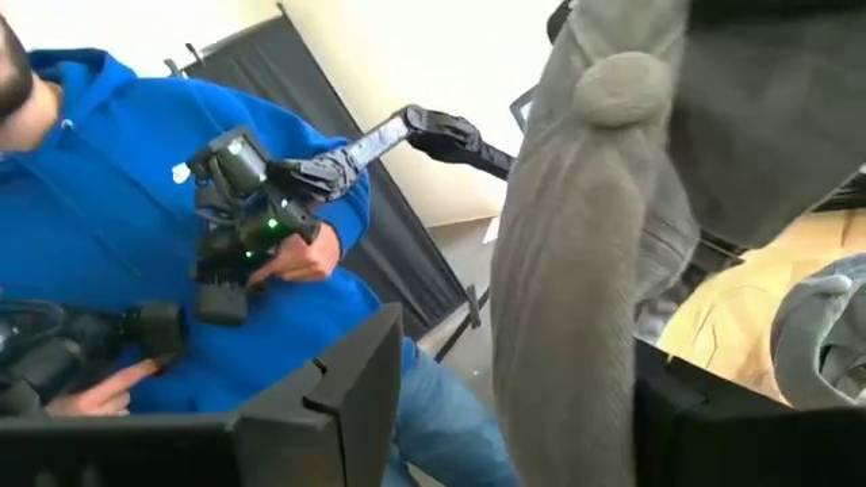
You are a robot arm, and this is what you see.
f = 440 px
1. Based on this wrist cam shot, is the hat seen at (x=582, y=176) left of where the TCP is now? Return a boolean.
false
